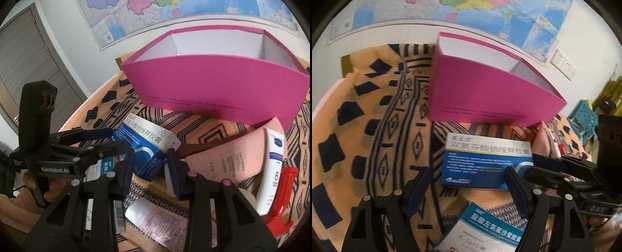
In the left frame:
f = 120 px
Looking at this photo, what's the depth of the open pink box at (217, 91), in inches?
5.2 inches
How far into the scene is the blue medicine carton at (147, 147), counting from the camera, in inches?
5.1 inches
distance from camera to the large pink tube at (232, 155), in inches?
3.8 inches
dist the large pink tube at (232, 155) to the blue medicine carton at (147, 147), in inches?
3.7 inches
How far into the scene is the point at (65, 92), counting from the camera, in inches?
41.9 inches
